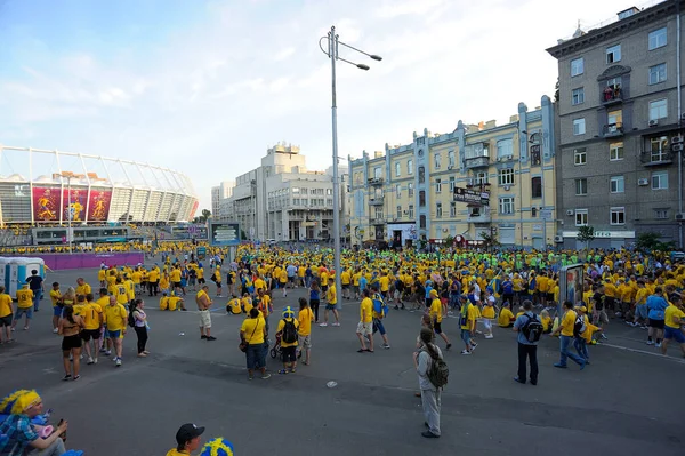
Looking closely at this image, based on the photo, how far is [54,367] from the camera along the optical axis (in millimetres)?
8812

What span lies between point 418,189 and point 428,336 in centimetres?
4190

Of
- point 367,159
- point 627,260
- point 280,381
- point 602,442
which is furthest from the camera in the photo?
point 367,159

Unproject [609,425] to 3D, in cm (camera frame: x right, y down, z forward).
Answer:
(400, 297, 580)

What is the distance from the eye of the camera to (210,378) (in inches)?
313

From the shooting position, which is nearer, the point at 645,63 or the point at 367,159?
the point at 645,63

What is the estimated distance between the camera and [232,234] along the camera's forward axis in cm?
3250

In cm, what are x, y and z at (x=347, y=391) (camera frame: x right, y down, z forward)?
(10, 304, 718)

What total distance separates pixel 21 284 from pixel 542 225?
36481 millimetres

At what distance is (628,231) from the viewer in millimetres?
29125

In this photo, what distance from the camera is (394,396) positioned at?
697cm

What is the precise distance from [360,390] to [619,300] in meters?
10.9

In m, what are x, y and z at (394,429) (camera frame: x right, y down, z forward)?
(0.78, 3.00, 5.77)

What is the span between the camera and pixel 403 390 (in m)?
7.23

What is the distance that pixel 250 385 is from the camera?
7562mm

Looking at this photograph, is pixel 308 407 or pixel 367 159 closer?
pixel 308 407

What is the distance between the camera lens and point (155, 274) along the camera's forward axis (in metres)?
19.3

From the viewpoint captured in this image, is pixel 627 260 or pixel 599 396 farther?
pixel 627 260

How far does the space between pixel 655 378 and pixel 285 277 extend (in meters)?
14.5

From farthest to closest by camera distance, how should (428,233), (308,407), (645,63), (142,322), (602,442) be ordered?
(428,233), (645,63), (142,322), (308,407), (602,442)

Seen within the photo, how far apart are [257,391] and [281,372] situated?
1.11m

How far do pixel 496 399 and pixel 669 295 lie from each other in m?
7.27

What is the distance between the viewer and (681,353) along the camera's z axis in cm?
941
